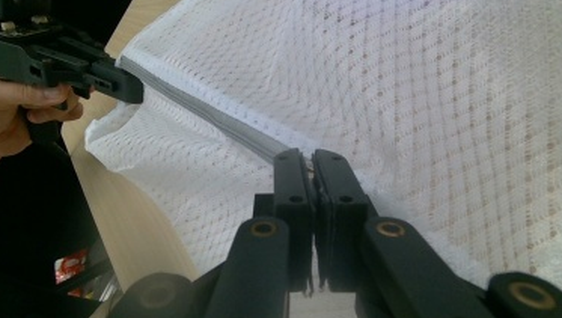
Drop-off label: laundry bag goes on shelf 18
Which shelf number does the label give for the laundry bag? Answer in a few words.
Shelf 18
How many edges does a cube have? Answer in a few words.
12 edges
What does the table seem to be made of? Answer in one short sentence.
It seems to be made of light-coloured wood or a wood-look laminate.
What's the z-distance of the spot at pixel (61, 226) from the camera (cm)?
133 cm
The grey strip @ (217, 119) — depth (cm)?
18 cm
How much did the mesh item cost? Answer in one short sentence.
I can't tell its price from the photo.
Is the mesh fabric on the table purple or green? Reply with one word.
White
